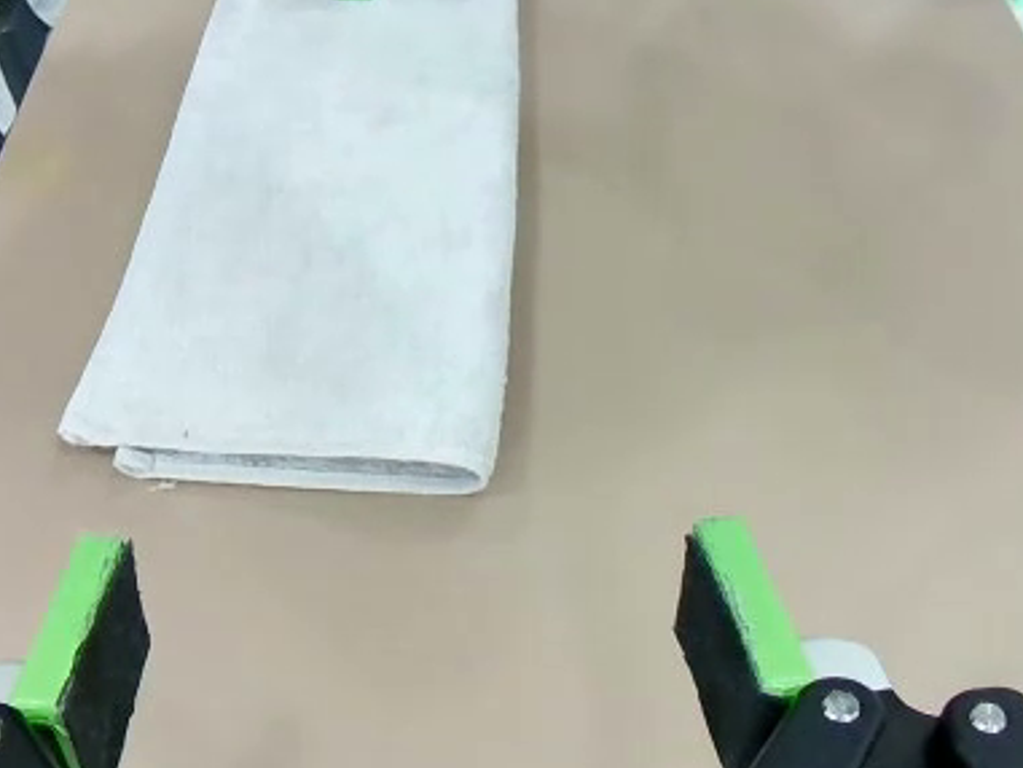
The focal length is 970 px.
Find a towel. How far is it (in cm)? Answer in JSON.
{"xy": [310, 320], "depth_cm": 41.5}
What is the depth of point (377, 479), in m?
0.372
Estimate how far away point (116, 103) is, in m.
0.501
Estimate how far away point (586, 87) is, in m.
0.489
